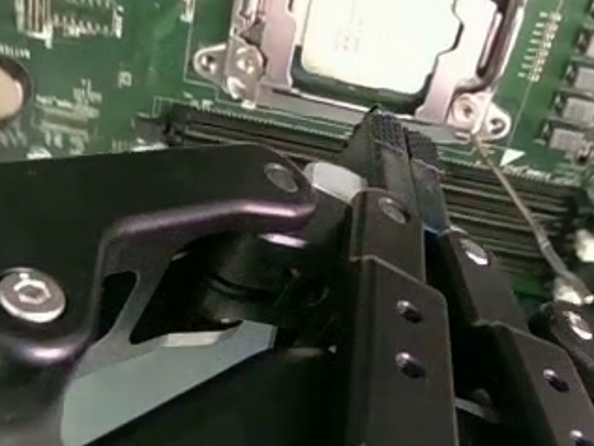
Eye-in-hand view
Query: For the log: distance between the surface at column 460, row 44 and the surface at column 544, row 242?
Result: The vector from the surface at column 460, row 44 to the surface at column 544, row 242 has a length of 7.5 cm.
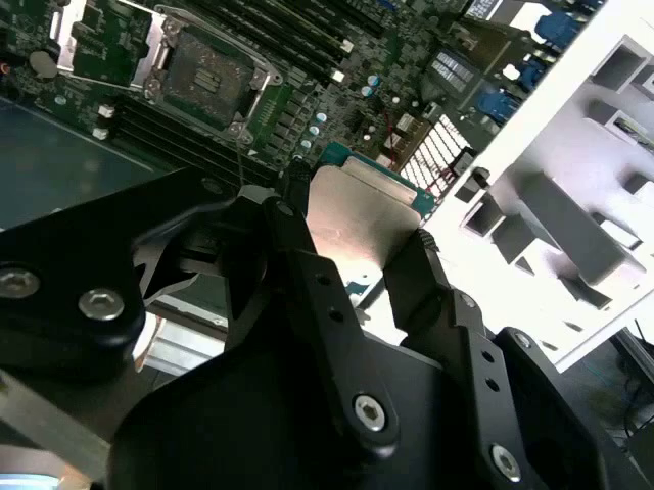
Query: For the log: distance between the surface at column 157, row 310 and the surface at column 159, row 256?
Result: The vector from the surface at column 157, row 310 to the surface at column 159, row 256 has a length of 17.7 cm.
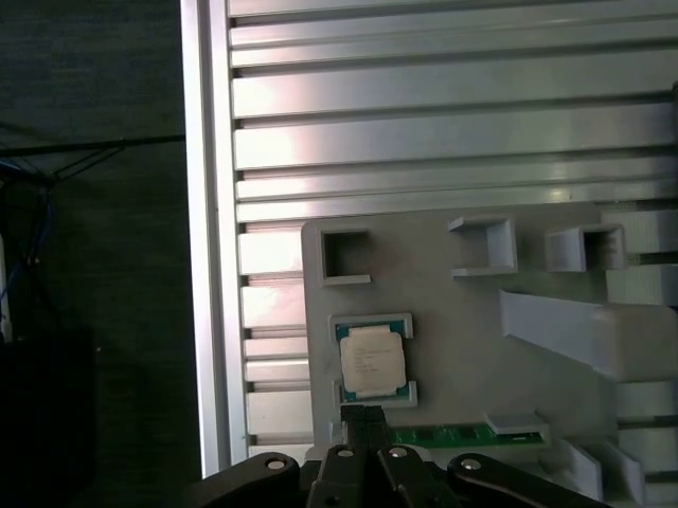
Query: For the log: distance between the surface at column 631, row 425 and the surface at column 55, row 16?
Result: The vector from the surface at column 631, row 425 to the surface at column 55, row 16 has a length of 162.2 cm.
